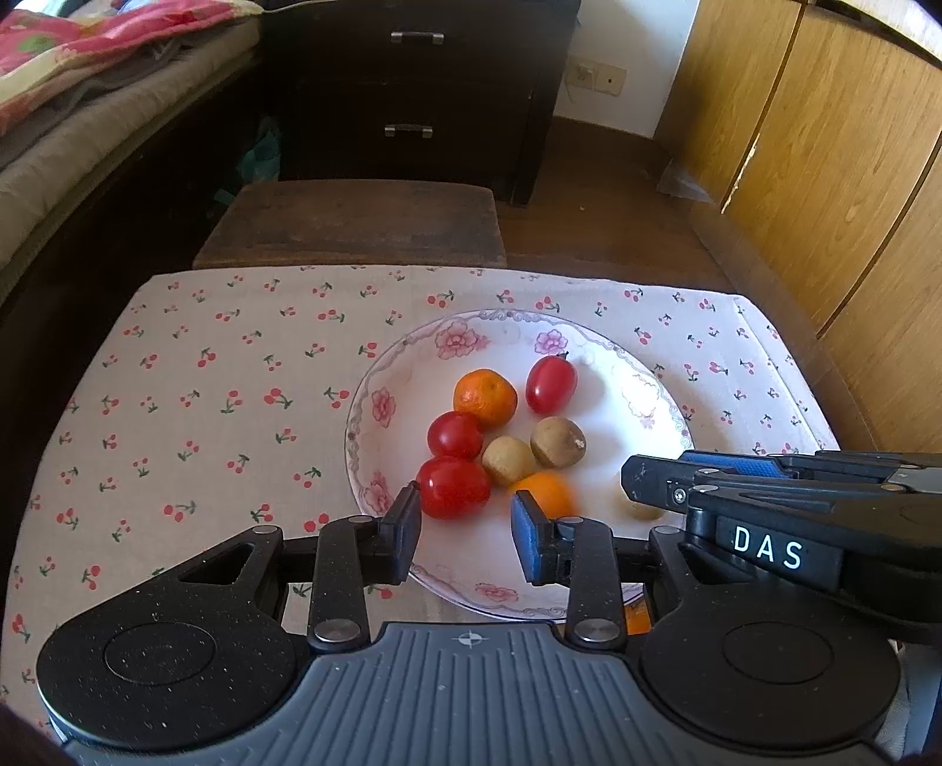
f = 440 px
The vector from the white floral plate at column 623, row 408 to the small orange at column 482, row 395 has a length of 91 mm.
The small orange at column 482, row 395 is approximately 34 mm in width.
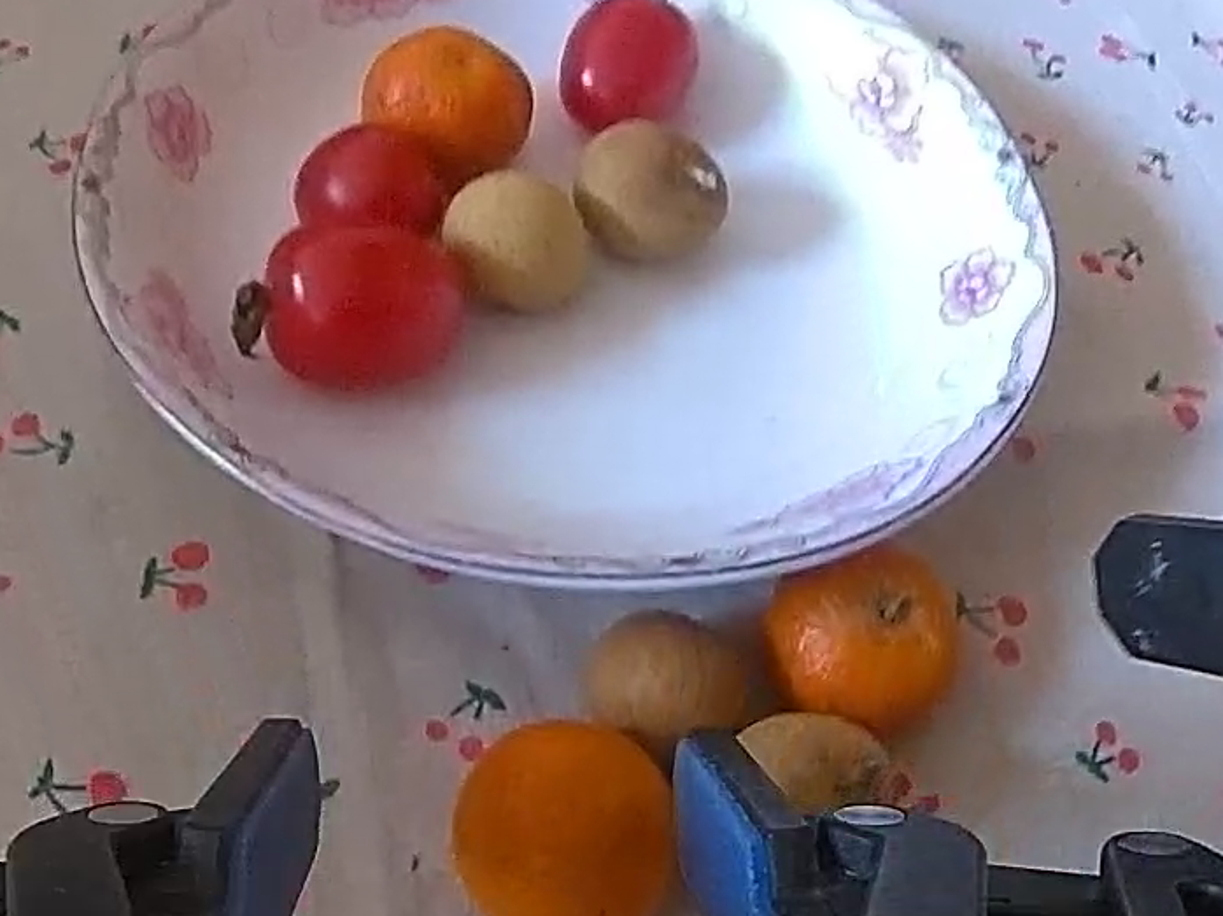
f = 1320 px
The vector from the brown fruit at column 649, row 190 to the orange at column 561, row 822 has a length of 124 mm.
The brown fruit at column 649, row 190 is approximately 29 mm in width.
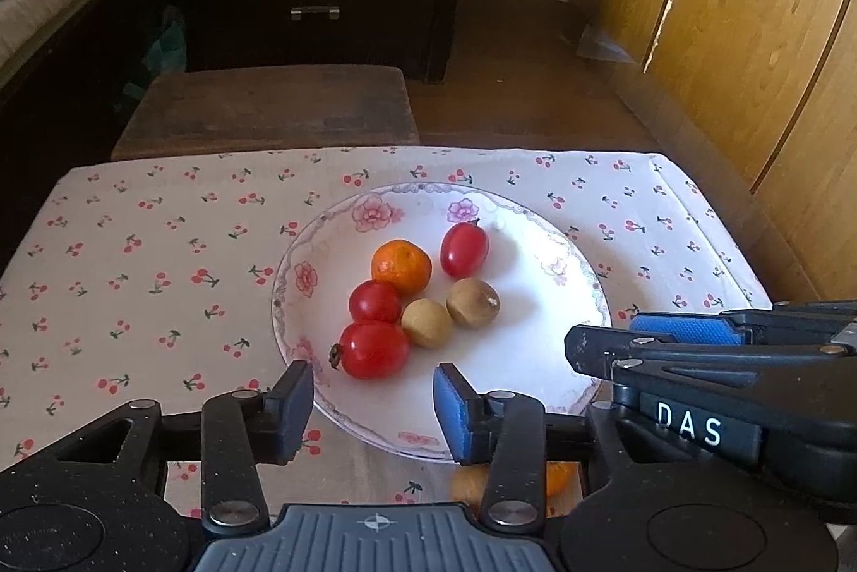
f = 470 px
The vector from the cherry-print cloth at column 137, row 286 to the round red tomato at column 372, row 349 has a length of 161 mm.
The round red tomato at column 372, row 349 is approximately 39 mm in width.
